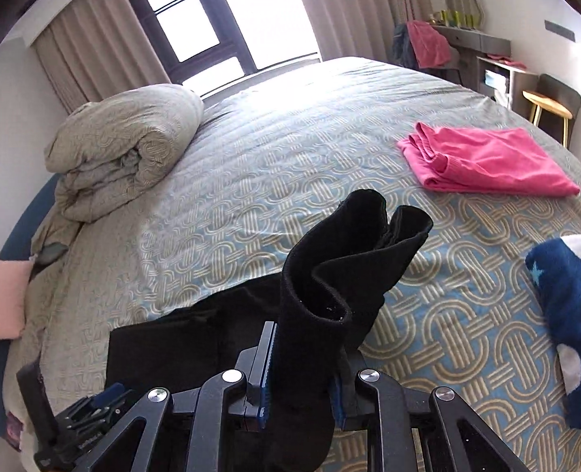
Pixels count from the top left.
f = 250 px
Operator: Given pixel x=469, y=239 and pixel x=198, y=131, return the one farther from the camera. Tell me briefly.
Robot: Between pixel x=198, y=131 and pixel x=469, y=239, the one that lies farther from the camera is pixel x=198, y=131.
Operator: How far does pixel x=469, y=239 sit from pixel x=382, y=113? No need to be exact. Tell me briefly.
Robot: The estimated distance from pixel x=469, y=239 to pixel x=382, y=113 is 45 centimetres.
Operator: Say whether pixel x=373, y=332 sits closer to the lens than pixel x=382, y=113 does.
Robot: yes
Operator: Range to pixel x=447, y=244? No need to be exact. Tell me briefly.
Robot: In camera coordinates, pixel x=447, y=244 has a depth of 27 centimetres.
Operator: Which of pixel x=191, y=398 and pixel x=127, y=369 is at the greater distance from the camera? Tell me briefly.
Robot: Looking at pixel x=191, y=398 and pixel x=127, y=369, the one further back is pixel x=127, y=369.
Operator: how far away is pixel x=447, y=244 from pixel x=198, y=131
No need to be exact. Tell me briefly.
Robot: The segment joining pixel x=198, y=131 and pixel x=447, y=244 has a length of 112 centimetres.
